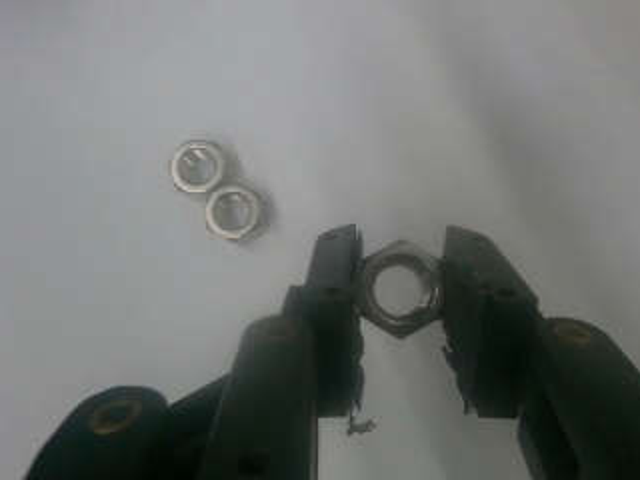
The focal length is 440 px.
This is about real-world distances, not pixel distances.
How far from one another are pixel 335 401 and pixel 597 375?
45mm

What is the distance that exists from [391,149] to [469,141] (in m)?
0.032

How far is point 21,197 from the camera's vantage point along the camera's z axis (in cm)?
18.8

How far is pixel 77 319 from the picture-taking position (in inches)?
7.05

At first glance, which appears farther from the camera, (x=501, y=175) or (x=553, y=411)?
(x=501, y=175)

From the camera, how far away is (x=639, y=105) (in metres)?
0.169

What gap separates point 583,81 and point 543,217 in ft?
0.202

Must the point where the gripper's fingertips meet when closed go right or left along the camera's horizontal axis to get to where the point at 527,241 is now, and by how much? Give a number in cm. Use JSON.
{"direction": "right", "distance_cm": 6.4}

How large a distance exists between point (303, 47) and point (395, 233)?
8.9 centimetres

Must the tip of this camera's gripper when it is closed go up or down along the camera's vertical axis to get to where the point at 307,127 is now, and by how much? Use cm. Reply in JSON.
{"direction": "up", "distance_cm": 5.3}

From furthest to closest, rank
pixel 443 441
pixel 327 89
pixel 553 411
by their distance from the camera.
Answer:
pixel 327 89, pixel 443 441, pixel 553 411

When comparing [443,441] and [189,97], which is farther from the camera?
[189,97]

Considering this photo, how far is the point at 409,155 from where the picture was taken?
0.578ft

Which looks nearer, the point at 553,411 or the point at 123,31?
the point at 553,411

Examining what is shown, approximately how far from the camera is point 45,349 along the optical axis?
179 mm

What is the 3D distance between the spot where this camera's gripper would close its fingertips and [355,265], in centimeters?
2.1

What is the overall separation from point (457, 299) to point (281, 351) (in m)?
0.039

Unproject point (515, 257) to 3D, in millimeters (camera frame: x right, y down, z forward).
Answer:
(78, 7, 167)

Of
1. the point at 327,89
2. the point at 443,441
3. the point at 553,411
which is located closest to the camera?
the point at 553,411

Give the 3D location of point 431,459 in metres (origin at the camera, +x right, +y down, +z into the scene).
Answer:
(0.042, 0.083, 0.160)

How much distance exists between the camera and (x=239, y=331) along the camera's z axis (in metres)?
0.173

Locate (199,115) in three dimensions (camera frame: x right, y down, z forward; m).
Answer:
(-0.050, -0.052, 0.186)

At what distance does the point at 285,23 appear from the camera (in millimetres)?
188

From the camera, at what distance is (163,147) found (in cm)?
18.5

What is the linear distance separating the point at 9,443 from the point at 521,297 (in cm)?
19.6

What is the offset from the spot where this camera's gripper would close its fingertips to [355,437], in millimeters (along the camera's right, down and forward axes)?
(-5, 68, 53)

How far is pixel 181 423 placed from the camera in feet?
0.210
